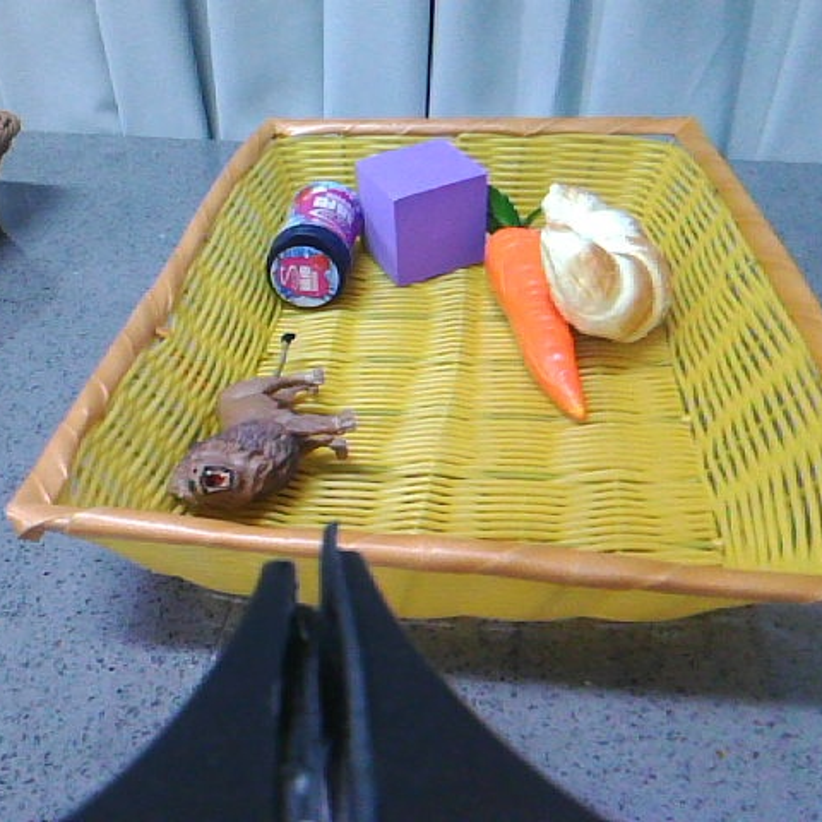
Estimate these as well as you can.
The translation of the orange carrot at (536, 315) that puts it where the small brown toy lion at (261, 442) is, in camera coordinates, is 14 centimetres left, 6 centimetres down and 9 centimetres back.
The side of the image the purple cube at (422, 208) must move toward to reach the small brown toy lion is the left.
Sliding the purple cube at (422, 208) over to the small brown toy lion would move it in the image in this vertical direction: down.
